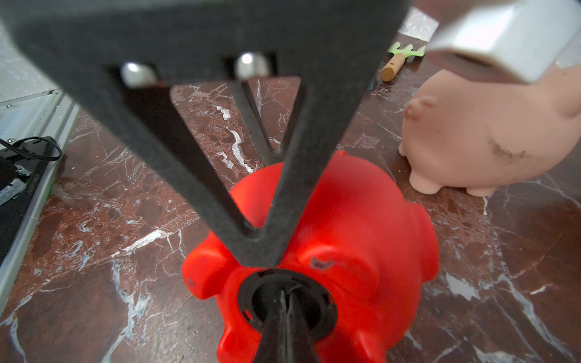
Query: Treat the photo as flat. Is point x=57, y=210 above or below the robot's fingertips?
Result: In the photo, point x=57, y=210 is above the robot's fingertips.
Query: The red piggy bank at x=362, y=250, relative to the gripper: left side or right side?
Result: For alignment with the red piggy bank at x=362, y=250, the direction of travel is right.
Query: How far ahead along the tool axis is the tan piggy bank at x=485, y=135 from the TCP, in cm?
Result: The along-axis distance from the fingertips to the tan piggy bank at x=485, y=135 works out to 8.5 centimeters.
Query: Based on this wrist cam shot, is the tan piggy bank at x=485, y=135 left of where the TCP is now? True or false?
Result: False.
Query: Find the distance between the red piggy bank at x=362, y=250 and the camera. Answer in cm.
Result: In this image, the depth of the red piggy bank at x=362, y=250 is roughly 7.2 centimeters.
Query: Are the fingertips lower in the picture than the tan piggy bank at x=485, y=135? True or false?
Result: True.
